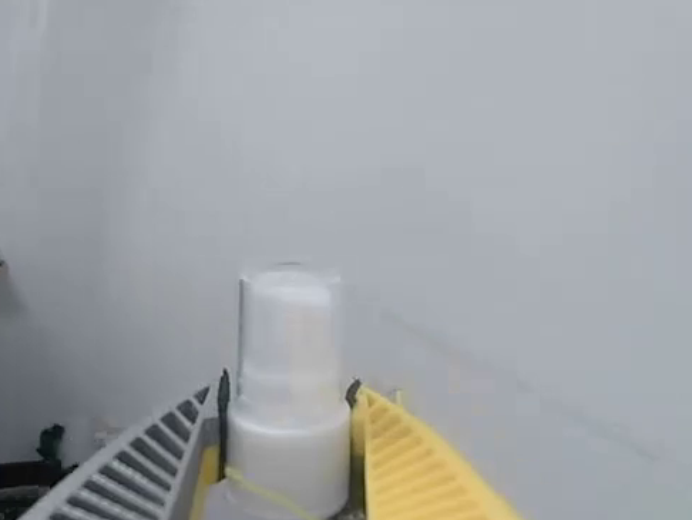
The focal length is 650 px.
Could you tell me how far apart the point at (235,227) and the point at (322,140) really are, in inches? Answer in JSON.
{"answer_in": 5.9}
How far off is the point at (174,107) from whoever took this picture, in inches? Answer in JSON.
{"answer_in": 31.1}
What distance separates the point at (341,106) from the camera, in inches? Answer in JSON.
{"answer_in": 24.4}
